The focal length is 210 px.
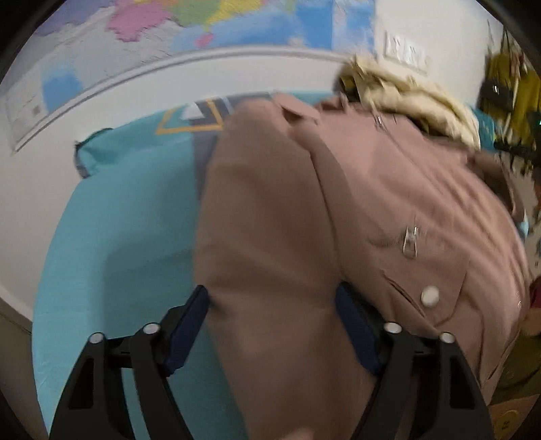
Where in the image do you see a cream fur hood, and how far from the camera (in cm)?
(412, 98), 28.6 cm

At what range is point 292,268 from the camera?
4.44 inches

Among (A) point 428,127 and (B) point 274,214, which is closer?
(B) point 274,214

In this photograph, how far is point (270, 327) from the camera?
10.2 centimetres

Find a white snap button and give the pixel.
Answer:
(430,295)

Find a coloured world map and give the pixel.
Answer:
(202, 20)

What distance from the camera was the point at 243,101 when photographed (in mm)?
342

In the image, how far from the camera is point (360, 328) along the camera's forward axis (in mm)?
77

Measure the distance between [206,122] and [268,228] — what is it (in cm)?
32.3

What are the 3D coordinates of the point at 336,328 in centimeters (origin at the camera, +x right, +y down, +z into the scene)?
(3.6, 5.0, 9.9)

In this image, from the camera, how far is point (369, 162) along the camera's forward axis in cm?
19.3

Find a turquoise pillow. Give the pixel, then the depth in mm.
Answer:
(101, 149), 278 mm

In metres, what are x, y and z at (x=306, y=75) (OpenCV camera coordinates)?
(0.078, -0.342, 0.348)

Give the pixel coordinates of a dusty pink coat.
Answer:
(355, 202)

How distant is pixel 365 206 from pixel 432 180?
13.8 cm

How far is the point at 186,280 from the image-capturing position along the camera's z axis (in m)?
0.133

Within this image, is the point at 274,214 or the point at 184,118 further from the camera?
the point at 184,118

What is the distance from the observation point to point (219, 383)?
3.65 inches

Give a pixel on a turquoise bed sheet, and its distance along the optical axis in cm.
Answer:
(128, 220), 17.4 cm

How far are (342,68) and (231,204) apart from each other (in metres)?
0.468

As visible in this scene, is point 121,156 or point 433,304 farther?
point 121,156

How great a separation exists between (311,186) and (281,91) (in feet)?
1.179

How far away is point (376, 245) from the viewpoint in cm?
14.0
